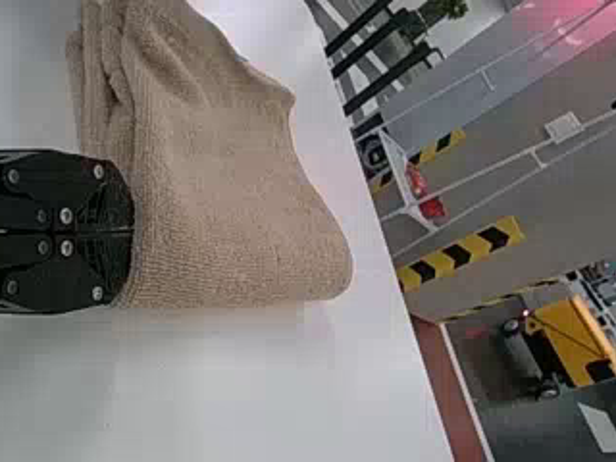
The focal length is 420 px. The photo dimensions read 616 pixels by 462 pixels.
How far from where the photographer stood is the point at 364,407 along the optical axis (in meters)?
0.319

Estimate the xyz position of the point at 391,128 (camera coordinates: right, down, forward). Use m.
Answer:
(0.523, -0.652, 2.679)

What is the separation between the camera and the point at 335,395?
298 mm

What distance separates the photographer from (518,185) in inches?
79.54

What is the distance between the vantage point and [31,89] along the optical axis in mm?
235

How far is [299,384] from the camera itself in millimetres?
275

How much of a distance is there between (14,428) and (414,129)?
261.8 centimetres

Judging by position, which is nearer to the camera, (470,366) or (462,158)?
(462,158)

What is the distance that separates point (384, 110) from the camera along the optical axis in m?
2.751

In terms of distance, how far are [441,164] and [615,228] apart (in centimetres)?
86.2

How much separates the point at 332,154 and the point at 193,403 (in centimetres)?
37.3

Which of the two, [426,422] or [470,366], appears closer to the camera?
[426,422]

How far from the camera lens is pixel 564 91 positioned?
2.060 metres

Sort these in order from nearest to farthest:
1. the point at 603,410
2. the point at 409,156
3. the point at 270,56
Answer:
the point at 270,56, the point at 409,156, the point at 603,410

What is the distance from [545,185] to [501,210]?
0.210m

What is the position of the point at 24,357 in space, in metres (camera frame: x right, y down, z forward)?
(-0.117, 0.052, 0.164)

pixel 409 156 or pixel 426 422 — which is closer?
pixel 426 422

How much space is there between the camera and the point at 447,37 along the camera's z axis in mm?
9797

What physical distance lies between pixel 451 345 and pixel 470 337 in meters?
0.528

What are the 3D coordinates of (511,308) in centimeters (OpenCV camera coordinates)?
(237.8, 91.8, 507.2)

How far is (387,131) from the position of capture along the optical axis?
2667 millimetres

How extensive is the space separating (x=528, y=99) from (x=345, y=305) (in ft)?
7.287

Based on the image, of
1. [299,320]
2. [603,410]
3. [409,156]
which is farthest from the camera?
[603,410]
